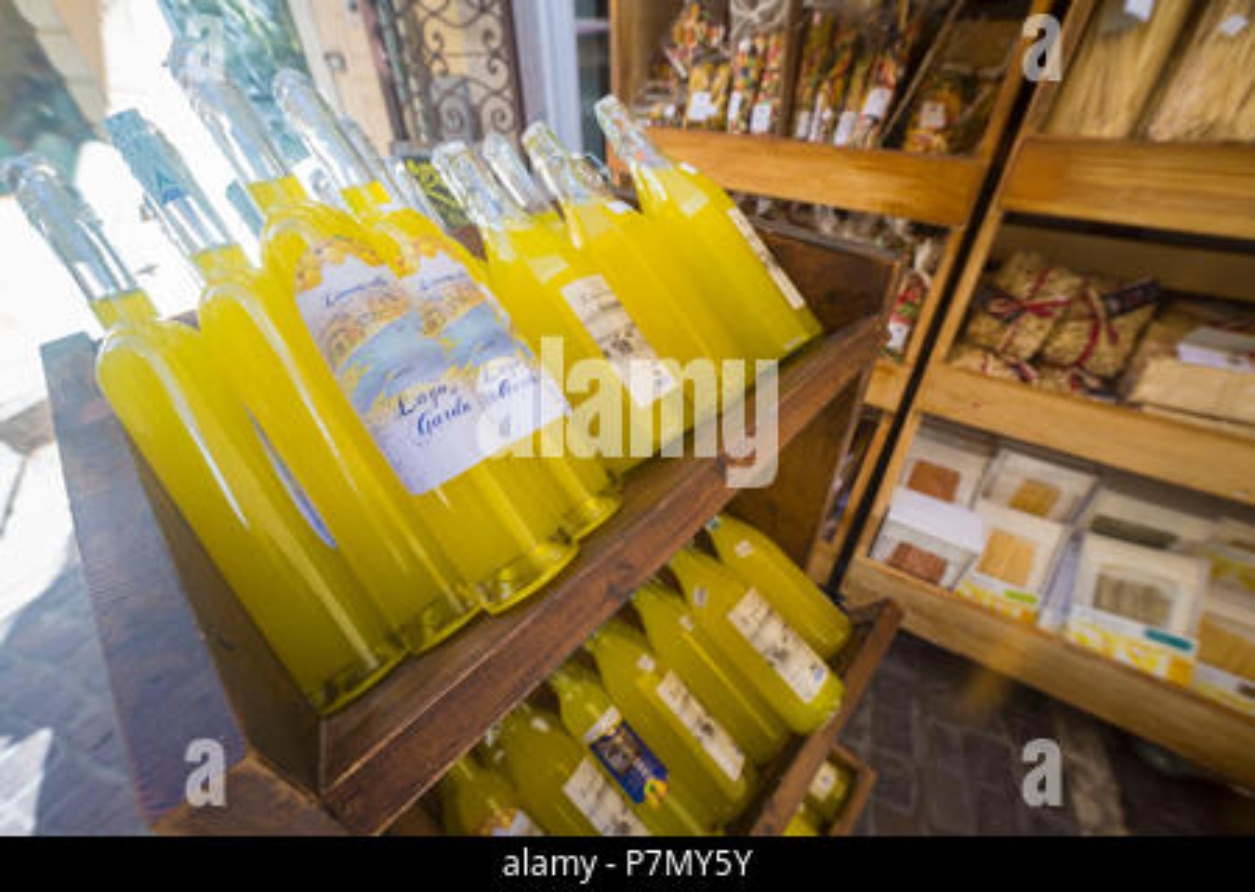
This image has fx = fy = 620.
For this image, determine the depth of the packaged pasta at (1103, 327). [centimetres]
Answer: 82.5 centimetres.
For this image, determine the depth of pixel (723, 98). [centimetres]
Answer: 98.1 centimetres.
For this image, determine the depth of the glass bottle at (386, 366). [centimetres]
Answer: 28.2 centimetres.
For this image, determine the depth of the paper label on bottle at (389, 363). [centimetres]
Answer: 28.2 centimetres.
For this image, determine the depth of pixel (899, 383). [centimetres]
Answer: 93.7 centimetres.
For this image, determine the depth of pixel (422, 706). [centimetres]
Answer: 25.2 centimetres.
